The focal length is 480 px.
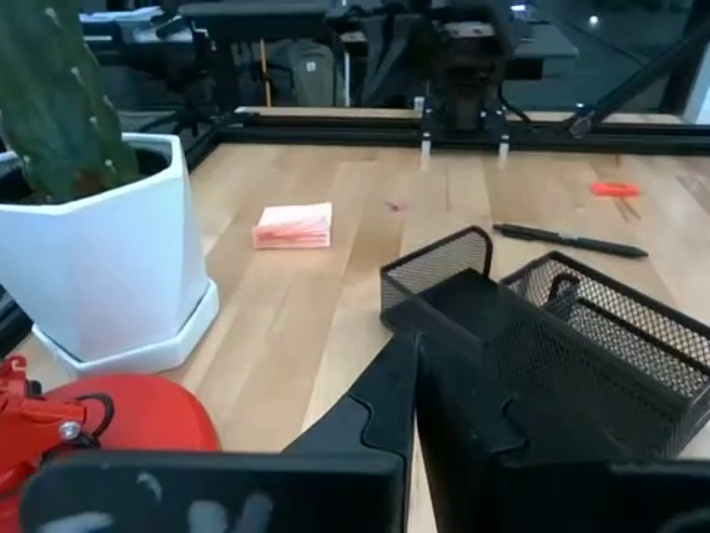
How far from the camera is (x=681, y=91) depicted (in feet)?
11.105

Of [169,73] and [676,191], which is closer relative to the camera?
[676,191]

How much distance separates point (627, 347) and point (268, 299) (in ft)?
0.905

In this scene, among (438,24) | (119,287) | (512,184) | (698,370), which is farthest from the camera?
(512,184)

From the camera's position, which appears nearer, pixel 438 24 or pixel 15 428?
pixel 15 428

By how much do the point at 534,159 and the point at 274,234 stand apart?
0.383 m

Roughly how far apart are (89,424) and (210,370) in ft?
0.335

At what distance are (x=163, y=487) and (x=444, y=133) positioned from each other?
0.691 m

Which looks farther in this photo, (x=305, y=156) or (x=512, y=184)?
(x=305, y=156)

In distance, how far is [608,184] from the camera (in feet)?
1.895

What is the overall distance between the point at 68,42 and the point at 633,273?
18.24 inches

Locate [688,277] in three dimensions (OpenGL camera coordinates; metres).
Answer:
(0.301, -0.010, -0.422)

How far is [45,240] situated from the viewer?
10.69 inches

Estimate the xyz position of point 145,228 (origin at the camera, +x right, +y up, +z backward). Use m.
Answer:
(-0.129, 0.023, -0.297)

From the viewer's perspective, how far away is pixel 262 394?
0.331m

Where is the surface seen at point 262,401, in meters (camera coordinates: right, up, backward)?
(-0.063, -0.092, -0.326)

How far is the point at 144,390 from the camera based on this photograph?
0.302 m

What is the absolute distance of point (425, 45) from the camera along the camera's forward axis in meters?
0.420

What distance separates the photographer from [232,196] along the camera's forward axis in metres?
0.584

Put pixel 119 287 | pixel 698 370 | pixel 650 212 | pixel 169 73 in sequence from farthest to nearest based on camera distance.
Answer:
pixel 169 73
pixel 650 212
pixel 119 287
pixel 698 370

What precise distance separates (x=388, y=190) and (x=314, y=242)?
0.473 ft

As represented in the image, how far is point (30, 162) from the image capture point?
284 mm

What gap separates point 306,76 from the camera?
10.941 feet
